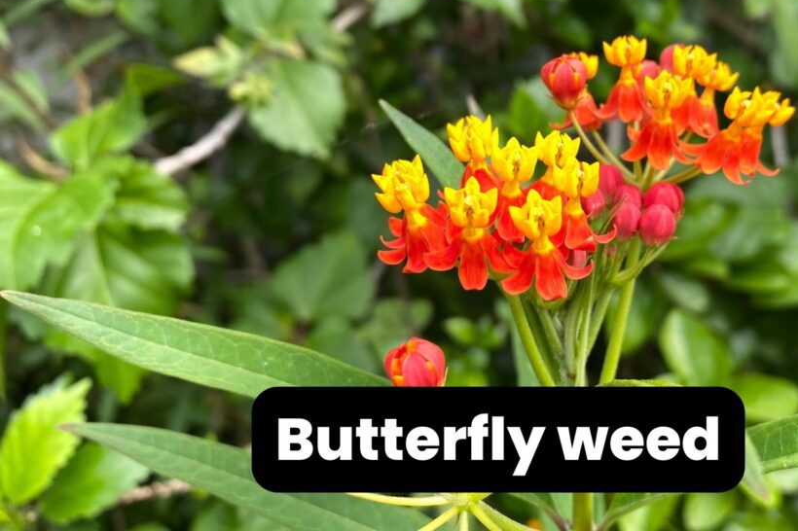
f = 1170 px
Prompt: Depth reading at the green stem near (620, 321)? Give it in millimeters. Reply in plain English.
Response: That's 176 mm.

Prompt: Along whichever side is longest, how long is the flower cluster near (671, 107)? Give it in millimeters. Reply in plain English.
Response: Around 37 mm, longest side.

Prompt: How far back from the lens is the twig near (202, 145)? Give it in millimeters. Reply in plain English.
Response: Roughly 314 mm from the viewpoint.

